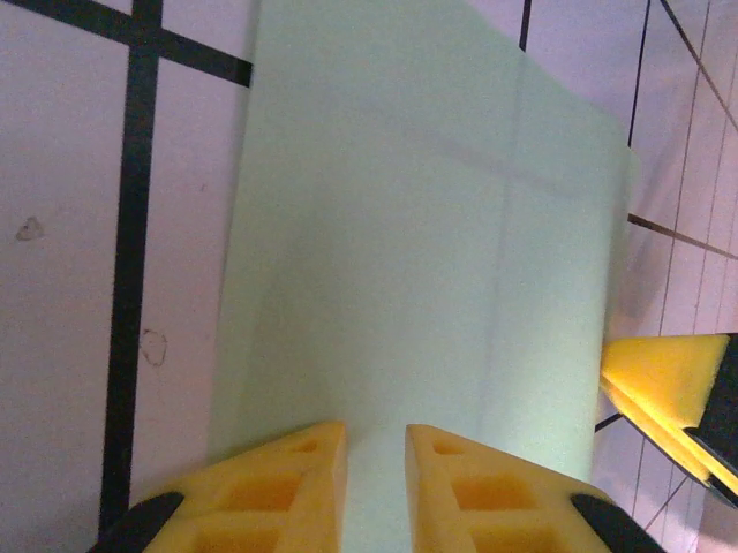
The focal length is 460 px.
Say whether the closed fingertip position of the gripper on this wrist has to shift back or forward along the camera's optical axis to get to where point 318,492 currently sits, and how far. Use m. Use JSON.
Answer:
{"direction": "back", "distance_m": 0.030}

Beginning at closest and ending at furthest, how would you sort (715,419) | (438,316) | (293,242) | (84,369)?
1. (84,369)
2. (293,242)
3. (438,316)
4. (715,419)

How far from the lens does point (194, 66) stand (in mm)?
67

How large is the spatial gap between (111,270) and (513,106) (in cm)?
11.3

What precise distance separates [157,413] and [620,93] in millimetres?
202

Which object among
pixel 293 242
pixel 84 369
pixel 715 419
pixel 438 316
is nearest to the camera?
pixel 84 369

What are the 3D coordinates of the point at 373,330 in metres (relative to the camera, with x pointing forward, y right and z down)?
(0.101, 0.001, 0.011)

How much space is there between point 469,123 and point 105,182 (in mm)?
87

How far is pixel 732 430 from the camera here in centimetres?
14.2

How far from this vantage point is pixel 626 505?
0.272m

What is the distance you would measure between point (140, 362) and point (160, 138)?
33mm

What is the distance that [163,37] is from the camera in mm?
64

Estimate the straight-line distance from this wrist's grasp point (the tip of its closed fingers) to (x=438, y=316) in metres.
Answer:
0.038

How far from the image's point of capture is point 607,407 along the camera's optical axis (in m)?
0.222

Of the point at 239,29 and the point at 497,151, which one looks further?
the point at 497,151

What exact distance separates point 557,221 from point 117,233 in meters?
0.139

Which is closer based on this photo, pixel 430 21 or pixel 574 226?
pixel 430 21

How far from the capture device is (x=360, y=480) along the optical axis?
10.4cm

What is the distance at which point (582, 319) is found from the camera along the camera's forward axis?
0.185 meters

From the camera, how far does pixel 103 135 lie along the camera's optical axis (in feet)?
0.198

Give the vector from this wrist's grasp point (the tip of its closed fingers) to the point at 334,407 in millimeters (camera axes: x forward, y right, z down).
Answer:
(2, -8, -7)

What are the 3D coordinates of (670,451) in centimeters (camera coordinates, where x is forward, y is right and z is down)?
(19.0, 12.8, 7.2)

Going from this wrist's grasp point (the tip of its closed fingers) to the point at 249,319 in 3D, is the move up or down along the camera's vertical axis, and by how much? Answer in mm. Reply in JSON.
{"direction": "up", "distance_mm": 27}

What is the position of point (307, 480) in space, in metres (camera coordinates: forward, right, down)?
(0.067, -0.009, 0.030)

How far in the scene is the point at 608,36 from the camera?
16.9cm

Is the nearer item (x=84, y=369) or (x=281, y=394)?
(x=84, y=369)

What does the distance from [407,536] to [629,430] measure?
194mm
